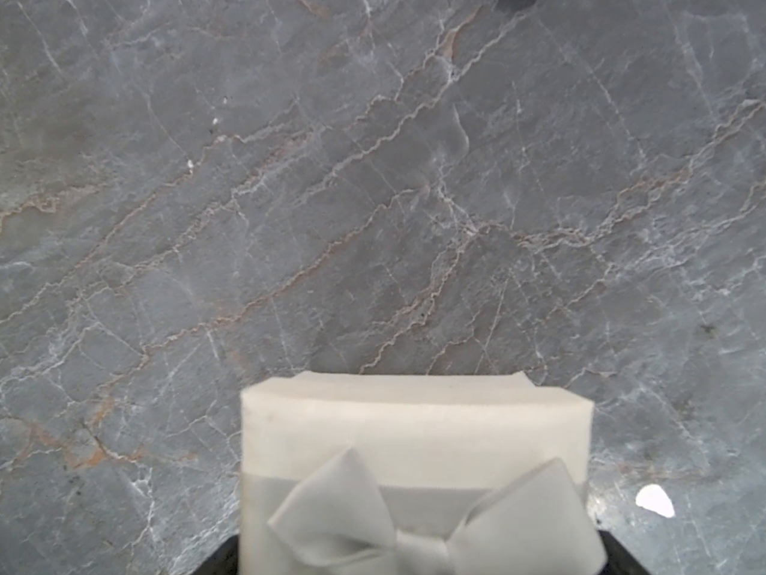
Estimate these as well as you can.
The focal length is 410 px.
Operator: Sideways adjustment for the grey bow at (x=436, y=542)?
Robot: right 0.2 in
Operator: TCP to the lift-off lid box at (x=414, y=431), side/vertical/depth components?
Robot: right 0.0 in; up 1.4 in; forward 0.1 in
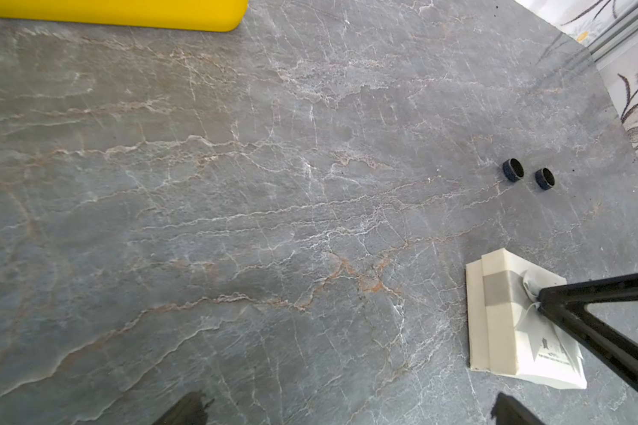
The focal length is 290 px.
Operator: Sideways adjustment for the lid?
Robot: right 3.8 in
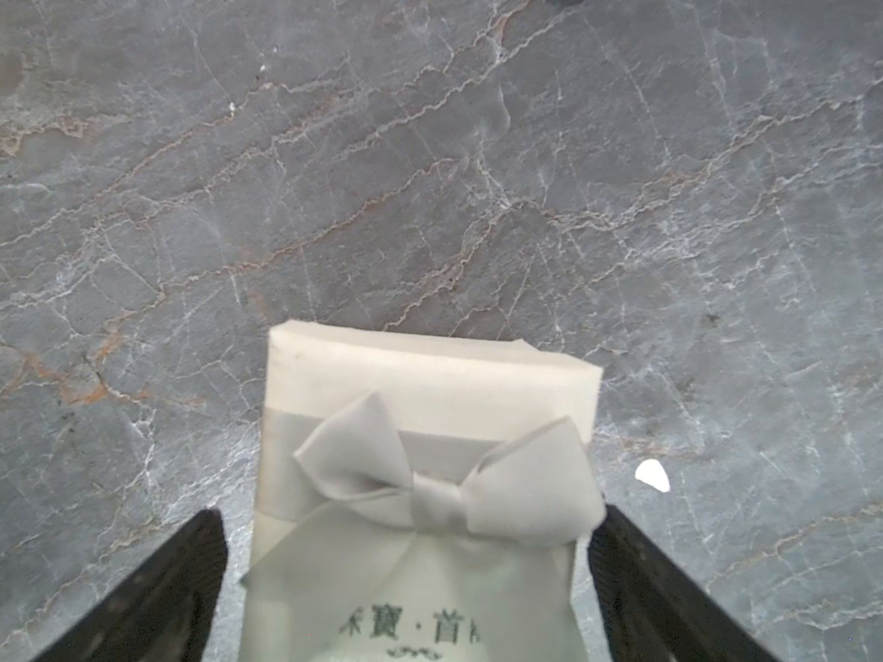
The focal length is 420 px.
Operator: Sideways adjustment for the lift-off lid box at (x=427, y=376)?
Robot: right 0.2 in
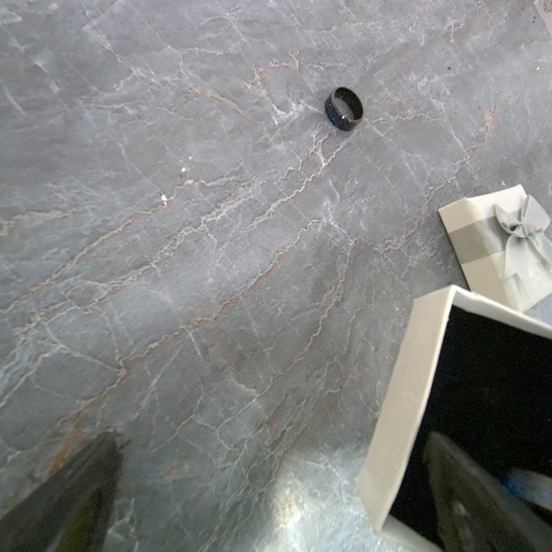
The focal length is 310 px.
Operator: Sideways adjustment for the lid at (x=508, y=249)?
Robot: right 5.6 in
